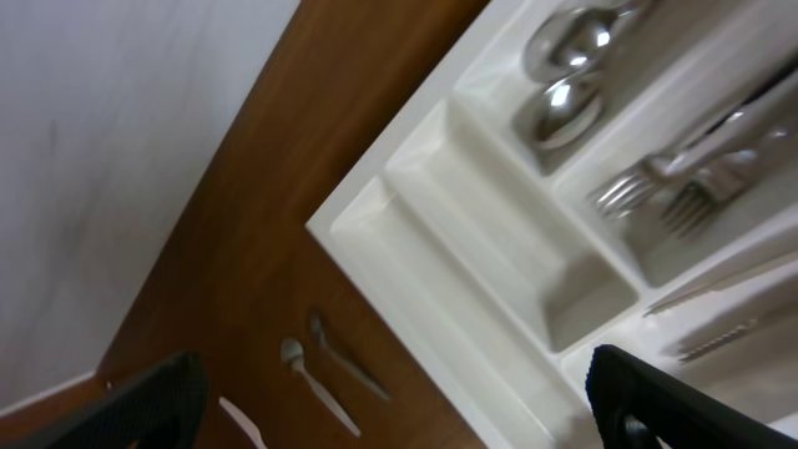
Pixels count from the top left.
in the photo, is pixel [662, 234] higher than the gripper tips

Yes.

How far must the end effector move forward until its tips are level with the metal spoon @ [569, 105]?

About 23.7 centimetres.

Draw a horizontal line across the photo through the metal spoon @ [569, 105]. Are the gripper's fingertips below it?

Yes.

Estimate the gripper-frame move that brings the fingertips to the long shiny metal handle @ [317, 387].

9.8 centimetres left, then 30.7 centimetres down, then 27.1 centimetres forward.

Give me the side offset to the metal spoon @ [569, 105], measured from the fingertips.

12.5 centimetres right.

